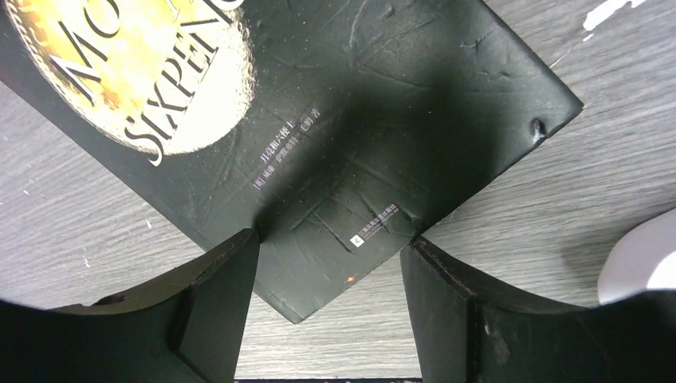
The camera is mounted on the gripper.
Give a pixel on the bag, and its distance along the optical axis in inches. No bag visible.
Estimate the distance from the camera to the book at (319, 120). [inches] 4.7
